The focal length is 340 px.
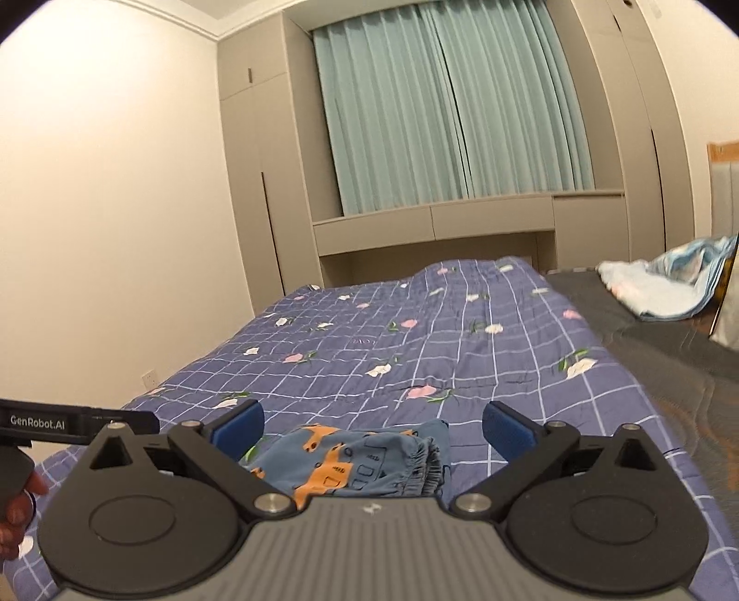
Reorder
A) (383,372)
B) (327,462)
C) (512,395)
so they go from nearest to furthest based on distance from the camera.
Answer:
(327,462) < (512,395) < (383,372)

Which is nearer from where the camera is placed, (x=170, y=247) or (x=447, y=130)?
(x=170, y=247)

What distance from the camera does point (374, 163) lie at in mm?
2199

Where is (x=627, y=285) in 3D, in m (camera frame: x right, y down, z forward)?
(0.758, -0.102, 0.813)

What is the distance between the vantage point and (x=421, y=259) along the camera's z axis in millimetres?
1982

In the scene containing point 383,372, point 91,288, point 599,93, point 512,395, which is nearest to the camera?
point 512,395

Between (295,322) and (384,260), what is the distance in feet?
3.673

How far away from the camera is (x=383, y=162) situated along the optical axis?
2185 mm

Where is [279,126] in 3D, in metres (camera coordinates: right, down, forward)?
(-0.572, -1.182, 1.799)

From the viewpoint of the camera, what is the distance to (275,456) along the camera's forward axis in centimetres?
33.4

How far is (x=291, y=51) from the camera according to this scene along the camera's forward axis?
1690 mm

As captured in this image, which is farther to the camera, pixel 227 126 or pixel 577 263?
pixel 227 126

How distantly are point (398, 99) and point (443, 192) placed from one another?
743 mm

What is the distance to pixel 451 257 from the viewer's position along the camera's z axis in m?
1.921

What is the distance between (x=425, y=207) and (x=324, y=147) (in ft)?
3.085

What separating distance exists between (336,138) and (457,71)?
3.257 feet

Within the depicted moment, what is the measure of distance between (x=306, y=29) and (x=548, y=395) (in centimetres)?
277.9

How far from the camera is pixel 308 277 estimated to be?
2.054 m

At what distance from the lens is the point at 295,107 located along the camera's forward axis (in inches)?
69.47

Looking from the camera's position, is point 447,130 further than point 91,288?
Yes

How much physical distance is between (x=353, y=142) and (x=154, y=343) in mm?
1809

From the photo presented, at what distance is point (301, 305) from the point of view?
1.269 m

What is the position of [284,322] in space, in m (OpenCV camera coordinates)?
(-0.285, 0.009, 1.076)
